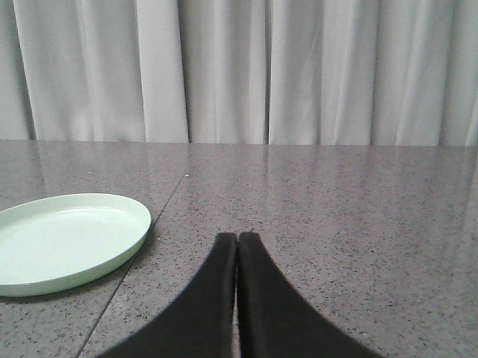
Determine the left-right offset of the plate located at (63, 239) from the fingertips.

Left: 18 cm.

How far does the arm still need to advance before the fingertips are even with the plate located at (63, 239)?

23 cm.

